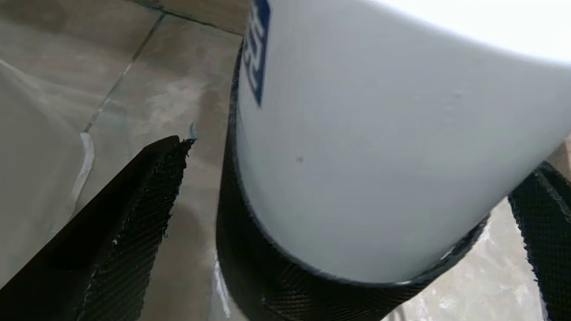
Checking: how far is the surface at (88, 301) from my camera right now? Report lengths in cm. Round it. Looks like 7 centimetres.
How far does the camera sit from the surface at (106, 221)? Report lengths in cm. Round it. The camera is 9 centimetres from the surface at (106, 221).
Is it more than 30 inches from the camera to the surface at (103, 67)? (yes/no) No
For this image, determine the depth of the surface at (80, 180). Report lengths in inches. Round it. It's roughly 11 inches from the lens.
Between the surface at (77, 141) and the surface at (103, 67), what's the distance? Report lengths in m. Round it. Roughly 0.08 metres in a straight line.
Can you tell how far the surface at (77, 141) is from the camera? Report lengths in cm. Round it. Roughly 29 centimetres from the viewpoint.
